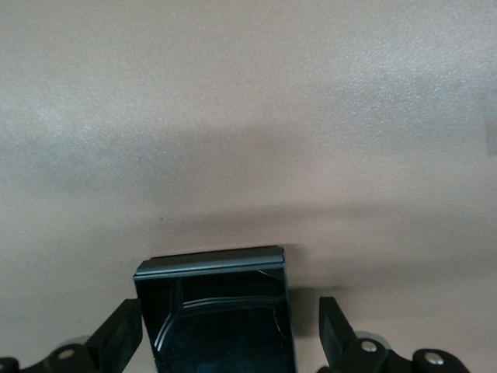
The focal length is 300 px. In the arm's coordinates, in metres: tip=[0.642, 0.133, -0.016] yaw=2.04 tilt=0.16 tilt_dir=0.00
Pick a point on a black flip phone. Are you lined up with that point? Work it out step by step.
Black flip phone: at (218, 318)
Going straight down, the gripper lands at: (232, 303)
Error right in the picture ≈ -0.003 m
Error up in the picture ≈ 0.007 m (as if seen from straight overhead; perspective puts the point's pixel below the landing spot)
Picture right, in the arm's axes = (cos(yaw), sin(yaw)) = (cos(2.04), sin(2.04)) = (-0.452, 0.892)
Picture up, in the arm's axes = (-sin(yaw), cos(yaw)) = (-0.892, -0.452)
Move = error right × picture right + error up × picture up = -0.003 × (-0.452, 0.892) + 0.007 × (-0.892, -0.452) = (-0.005, -0.006) m
Goal = tip + move = (0.642, 0.133) + (-0.005, -0.006) = (0.637, 0.127) m
Distance to move = √((-0.005)² + (-0.006)²) = 0.008 m
Lined up (within 0.02 m)? 0.008 < 0.02, so yes
